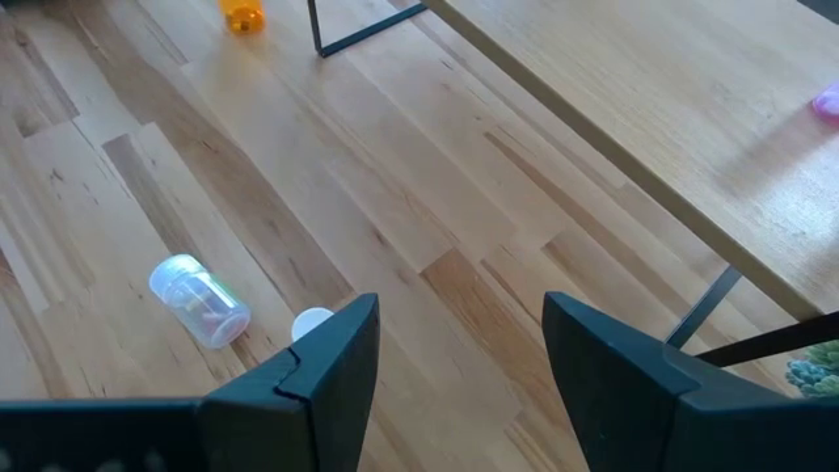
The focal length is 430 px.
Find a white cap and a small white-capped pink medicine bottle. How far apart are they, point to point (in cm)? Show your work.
White cap: at (181, 264), depth ≈ 27.5 cm
Small white-capped pink medicine bottle: at (199, 299), depth ≈ 26.8 cm
Difference across the image ≈ 2.7 cm
Depth difference = 27.5 - 26.8 = 0.7 cm
Distance = sqrt(difference across the image^2 + depth difference^2) = sqrt(2.7^2 + 0.7^2) = 2.8 cm
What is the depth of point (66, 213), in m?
0.315
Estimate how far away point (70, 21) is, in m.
0.402
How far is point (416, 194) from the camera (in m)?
0.352
